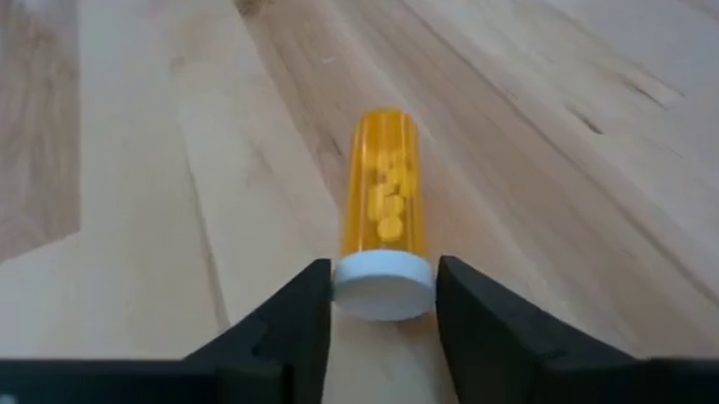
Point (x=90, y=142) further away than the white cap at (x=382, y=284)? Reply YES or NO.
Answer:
YES
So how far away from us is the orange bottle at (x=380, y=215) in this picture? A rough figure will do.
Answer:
11 cm
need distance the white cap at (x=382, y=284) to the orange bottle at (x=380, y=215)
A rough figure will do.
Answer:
2 cm
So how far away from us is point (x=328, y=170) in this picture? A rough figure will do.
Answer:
15 cm
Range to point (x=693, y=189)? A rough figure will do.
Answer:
13 cm
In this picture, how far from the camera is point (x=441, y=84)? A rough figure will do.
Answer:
17 cm
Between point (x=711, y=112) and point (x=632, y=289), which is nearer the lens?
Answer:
Point (x=632, y=289)
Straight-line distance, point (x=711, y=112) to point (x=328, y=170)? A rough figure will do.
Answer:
13 cm
